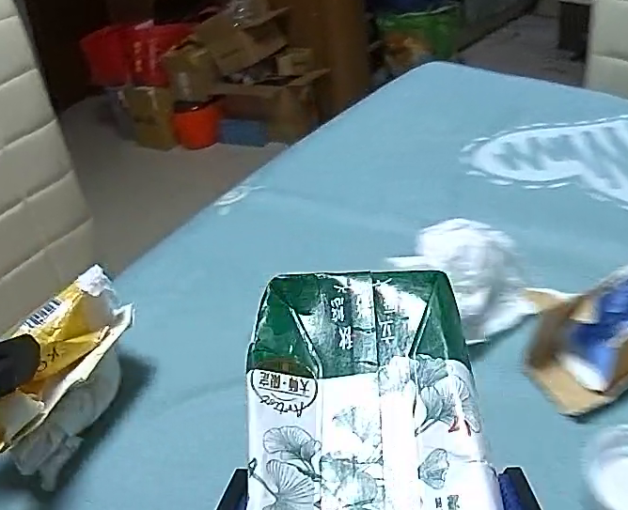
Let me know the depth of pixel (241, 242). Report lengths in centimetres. Somewhere near 32.4 cm.
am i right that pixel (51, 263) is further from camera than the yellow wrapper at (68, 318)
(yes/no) Yes
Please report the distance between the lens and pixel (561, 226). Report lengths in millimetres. That's 298 mm.
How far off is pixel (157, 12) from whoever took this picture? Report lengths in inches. Its depth is about 90.3 in.
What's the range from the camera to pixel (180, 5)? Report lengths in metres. That's 2.260 m.
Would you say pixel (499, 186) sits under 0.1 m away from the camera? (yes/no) No
